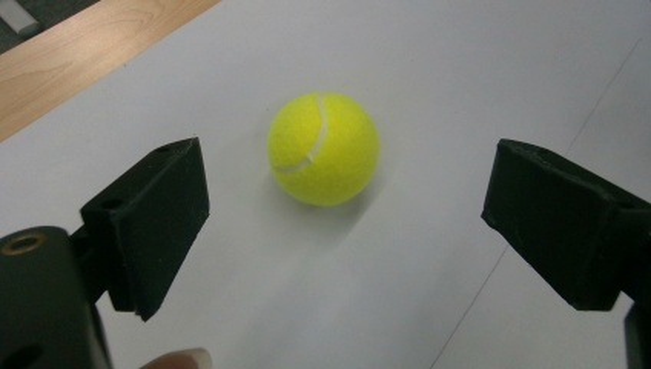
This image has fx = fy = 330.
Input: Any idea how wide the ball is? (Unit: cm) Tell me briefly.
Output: It measures about 6.2 centimeters.
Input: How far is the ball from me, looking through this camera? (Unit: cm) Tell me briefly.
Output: 16.7 centimeters from the camera.
